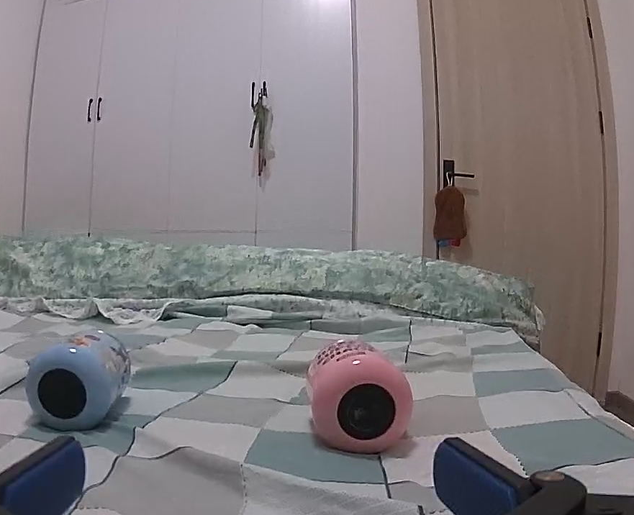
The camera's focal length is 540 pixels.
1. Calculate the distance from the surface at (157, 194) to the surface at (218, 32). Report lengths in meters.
Close to 0.858 m.
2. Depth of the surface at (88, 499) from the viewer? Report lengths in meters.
0.277 m, roughly.
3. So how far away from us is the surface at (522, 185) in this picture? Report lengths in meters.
2.267 m, roughly.
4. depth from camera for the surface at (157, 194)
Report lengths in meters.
It's 2.456 m away.
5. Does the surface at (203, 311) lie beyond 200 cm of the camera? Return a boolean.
False
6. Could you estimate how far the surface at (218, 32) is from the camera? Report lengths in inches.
That's 96.0 in.
